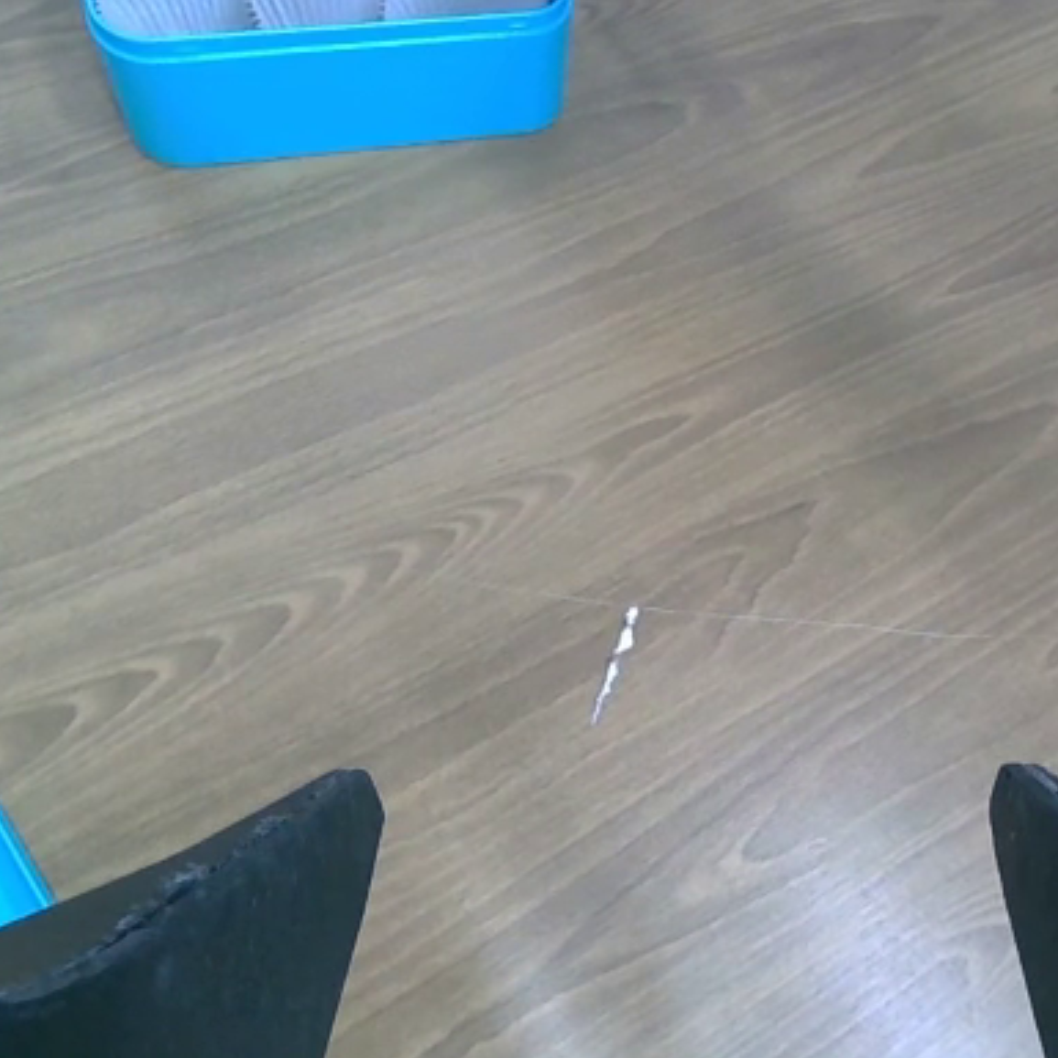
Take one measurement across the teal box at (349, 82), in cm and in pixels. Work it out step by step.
Physical span ≈ 18.0 cm
Endpoints: (111, 82), (564, 82)
Span in the image = 564 - 111 = 453 px
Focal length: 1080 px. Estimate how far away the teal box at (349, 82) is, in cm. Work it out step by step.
Distance from the camera = focal length · physical span / span in the image = 1080 · 18.0 / 453 = 42.9 cm
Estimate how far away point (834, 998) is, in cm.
38.6
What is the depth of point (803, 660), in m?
0.43
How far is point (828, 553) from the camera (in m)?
0.44
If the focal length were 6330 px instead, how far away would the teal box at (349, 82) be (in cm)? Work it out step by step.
Distance from the camera = focal length · physical span / span in the image = 6330 · 18.0 / 453 = 251.5 cm
